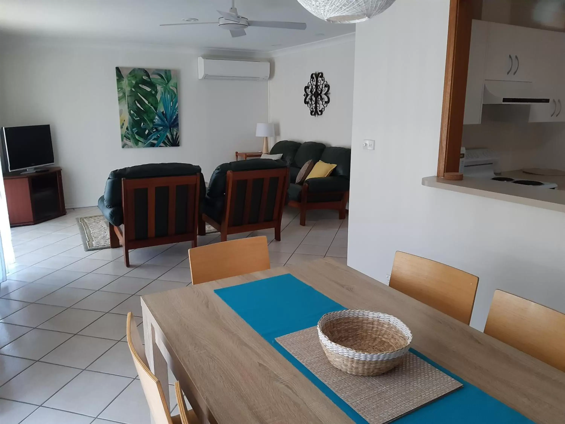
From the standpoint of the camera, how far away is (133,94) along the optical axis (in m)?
6.47

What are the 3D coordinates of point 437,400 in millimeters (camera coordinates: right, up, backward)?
(391, -477, -1086)

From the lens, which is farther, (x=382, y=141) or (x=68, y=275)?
(x=68, y=275)

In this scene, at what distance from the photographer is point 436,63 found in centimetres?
263

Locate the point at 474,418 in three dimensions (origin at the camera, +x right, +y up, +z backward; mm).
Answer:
(456, -490, -1018)

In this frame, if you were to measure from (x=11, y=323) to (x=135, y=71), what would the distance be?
14.9 ft

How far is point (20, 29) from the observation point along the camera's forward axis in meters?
5.21

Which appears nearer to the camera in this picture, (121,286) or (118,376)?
(118,376)

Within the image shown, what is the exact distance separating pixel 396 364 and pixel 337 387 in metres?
0.18

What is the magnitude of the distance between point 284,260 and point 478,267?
1945 mm

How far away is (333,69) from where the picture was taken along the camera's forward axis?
240 inches

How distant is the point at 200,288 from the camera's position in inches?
69.7

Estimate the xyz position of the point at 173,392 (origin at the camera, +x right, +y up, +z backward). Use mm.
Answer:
(-551, -909, -2166)

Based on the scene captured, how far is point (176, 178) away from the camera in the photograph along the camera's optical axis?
3.82 metres

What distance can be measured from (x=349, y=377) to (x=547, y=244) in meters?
1.50

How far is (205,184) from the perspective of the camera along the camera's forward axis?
4.34 m

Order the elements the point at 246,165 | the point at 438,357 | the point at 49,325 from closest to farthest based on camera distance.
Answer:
the point at 438,357 → the point at 49,325 → the point at 246,165

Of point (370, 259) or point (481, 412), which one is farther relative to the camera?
point (370, 259)

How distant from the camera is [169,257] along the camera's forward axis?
13.9ft

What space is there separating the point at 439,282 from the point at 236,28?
3.31 m

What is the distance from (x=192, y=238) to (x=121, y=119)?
317 centimetres

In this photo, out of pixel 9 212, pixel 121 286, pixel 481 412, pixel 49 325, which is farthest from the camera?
pixel 9 212

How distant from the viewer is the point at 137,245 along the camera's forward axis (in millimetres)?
3965
